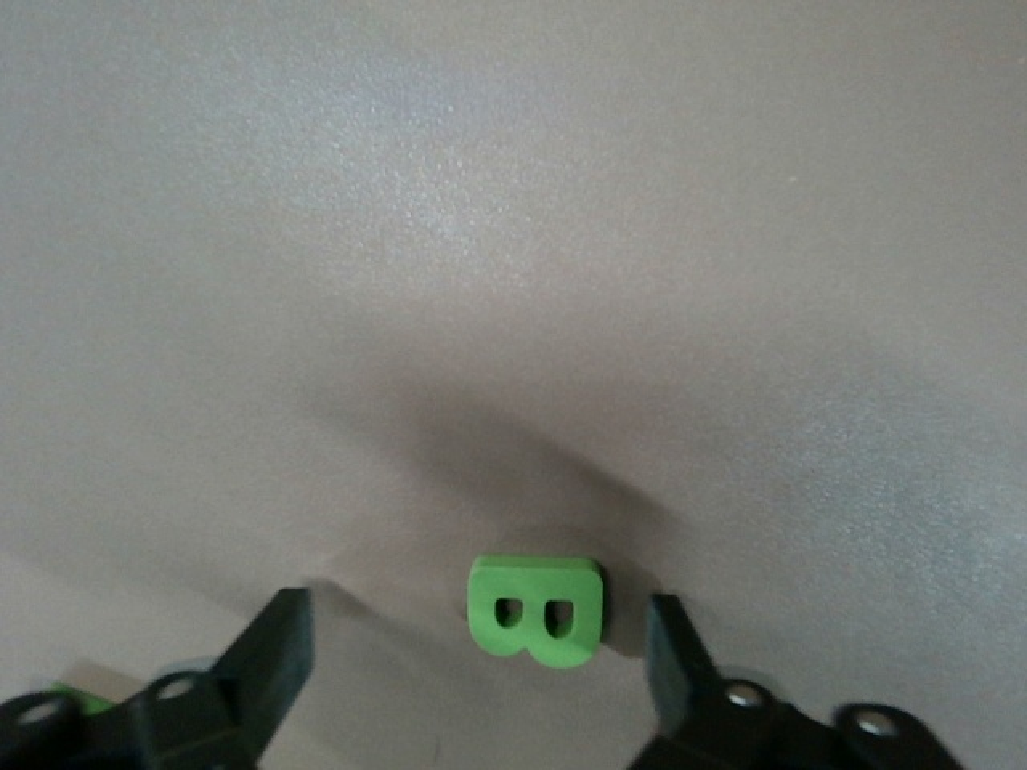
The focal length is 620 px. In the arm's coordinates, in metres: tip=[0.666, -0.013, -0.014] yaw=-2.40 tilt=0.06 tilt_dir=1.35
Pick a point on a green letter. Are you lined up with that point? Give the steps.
Green letter: pixel (538, 610)
Where the gripper would land: (479, 626)
Gap right in the picture ~ 0.016 m
Gap up in the picture ~ 0.013 m
Picture right, in the arm's axes = (cos(yaw), sin(yaw)) = (cos(-2.40), sin(-2.40)) = (-0.737, -0.675)
Picture up, in the arm's axes = (-sin(yaw), cos(yaw)) = (0.675, -0.737)
Move = gap right * picture right + gap up * picture up = 0.016 * (-0.737, -0.675) + 0.013 * (0.675, -0.737) = (-0.003, -0.020) m
Target = tip + move = (0.666, -0.013) + (-0.003, -0.020) = (0.663, -0.033) m
Length of the move = sqrt((-0.003)**2 + (-0.020)**2) = 0.02022 m
Lined up (within 0.02 m)? 0.02022 >= 0.02, so no
